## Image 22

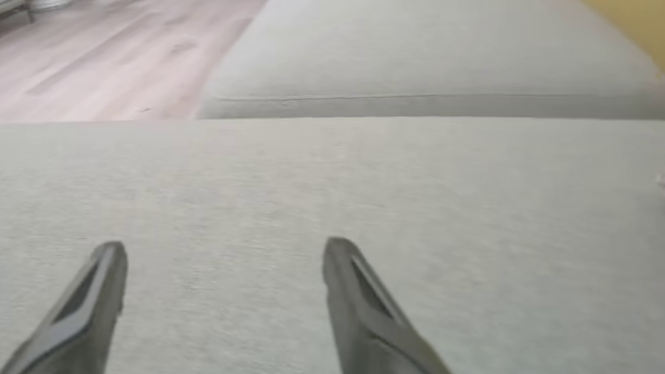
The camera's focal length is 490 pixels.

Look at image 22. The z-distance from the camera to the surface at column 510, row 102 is 57.8cm.
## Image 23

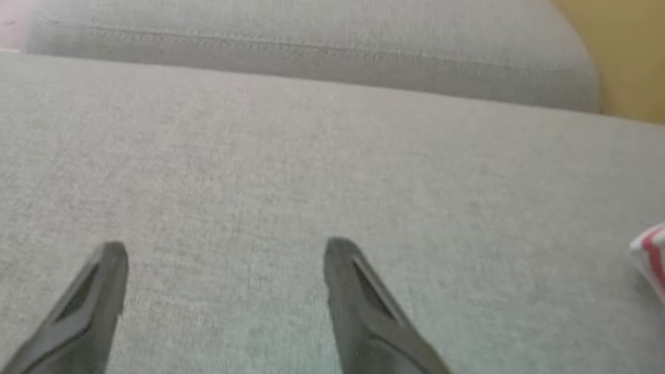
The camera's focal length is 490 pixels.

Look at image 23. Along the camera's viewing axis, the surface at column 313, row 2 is 45.7cm out.
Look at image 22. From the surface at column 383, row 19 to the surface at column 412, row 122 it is 35.9cm.
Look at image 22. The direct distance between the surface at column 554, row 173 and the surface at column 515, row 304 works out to 13.1cm.
